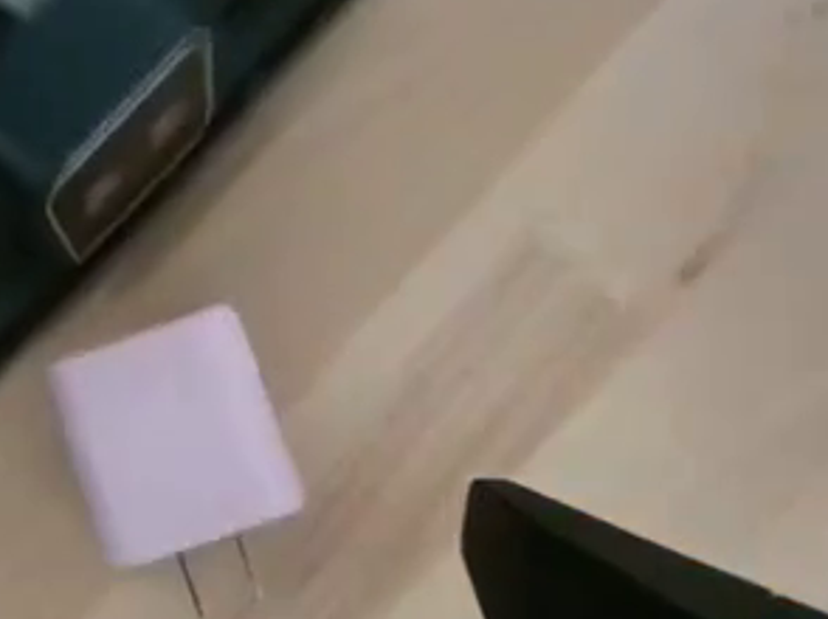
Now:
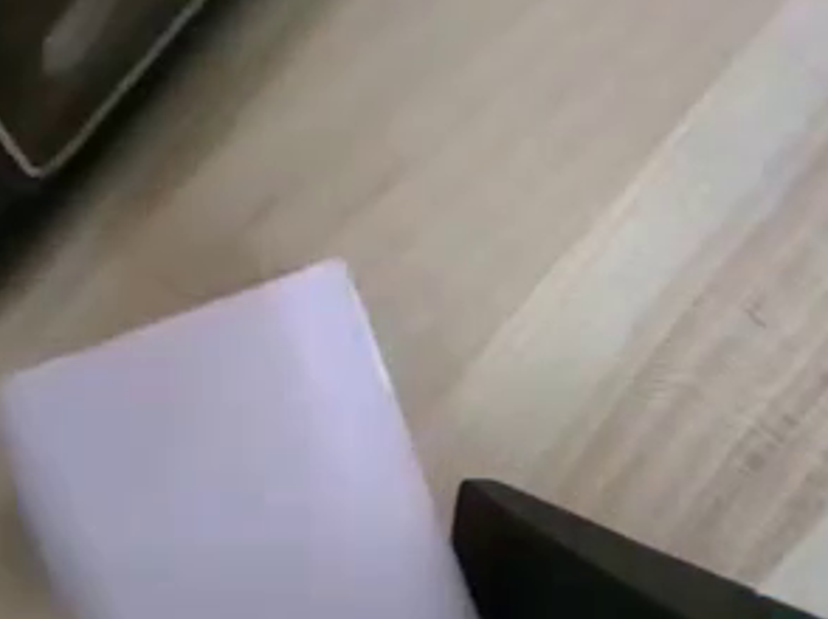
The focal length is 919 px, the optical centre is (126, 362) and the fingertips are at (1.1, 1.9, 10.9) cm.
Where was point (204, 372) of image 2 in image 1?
[160, 365]
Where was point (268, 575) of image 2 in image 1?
[192, 463]
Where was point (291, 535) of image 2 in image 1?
[204, 445]
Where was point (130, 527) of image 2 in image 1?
[120, 440]
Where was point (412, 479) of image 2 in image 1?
[270, 420]
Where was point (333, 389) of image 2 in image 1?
[227, 373]
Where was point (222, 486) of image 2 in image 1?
[169, 421]
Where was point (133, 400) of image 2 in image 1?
[125, 375]
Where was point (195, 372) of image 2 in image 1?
[156, 364]
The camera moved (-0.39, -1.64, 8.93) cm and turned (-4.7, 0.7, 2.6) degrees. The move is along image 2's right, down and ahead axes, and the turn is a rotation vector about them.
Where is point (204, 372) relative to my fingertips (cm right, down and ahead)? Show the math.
Same point in image 1: (160, 365)
Lens distortion: small
Corrected for the turn = (160, 365) rotated by (4.7, -0.7, -2.6) degrees = (147, 288)
Disparity in y = 288 - 372 = -84 px
Pixels from centre = 288 - 362 = -74 px
Depth = (focal length * move down - pixels from centre * move ahead) / disparity = (919 * (-1.64) - (-74) * 8.93) / (-84) = (-1507.16 - (-660.82)) / (-84) = -846.34 / (-84) = 10.1 cm
Right of the camera = (x - centre x) * depth / focal length = (204 - 126) * 10.1 / 919 = 0.9 cm
Down from the camera = (y - centre y) * depth / focal length = (372 - 362) * 10.1 / 919 = 0.1 cm
From the fingertips = (right, down, depth) - fingertips = (0.9, 0.1, 10.1) - (1.1, 1.9, 10.9) = (-0.2, -1.8, -0.8) cm
Would the fingertips close on that exact spot? no
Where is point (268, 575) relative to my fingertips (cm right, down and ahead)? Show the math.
Same point in image 1: (192, 463)
Lens distortion: small
Corrected for the turn = (192, 463) rotated by (4.7, -0.7, -2.6) degrees = (183, 384)
Disparity in y = 384 - 575 = -191 px
Pixels from centre = 384 - 362 = 22 px
Depth = (focal length * move down - pixels from centre * move ahead) / disparity = (919 * (-1.64) - 22 * 8.93) / (-191) = (-1507.16 - 196.46) / (-191) = -1703.62 / (-191) = 8.9 cm
Right of the camera = (x - centre x) * depth / focal length = (268 - 126) * 8.9 / 919 = 1.4 cm
Down from the camera = (y - centre y) * depth / focal length = (575 - 362) * 8.9 / 919 = 2.1 cm
From the fingertips = (right, down, depth) - fingertips = (1.4, 2.1, 8.9) - (1.1, 1.9, 10.9) = (0.3, 0.2, -2.0) cm
Would the fingertips close on that exact spot? yes
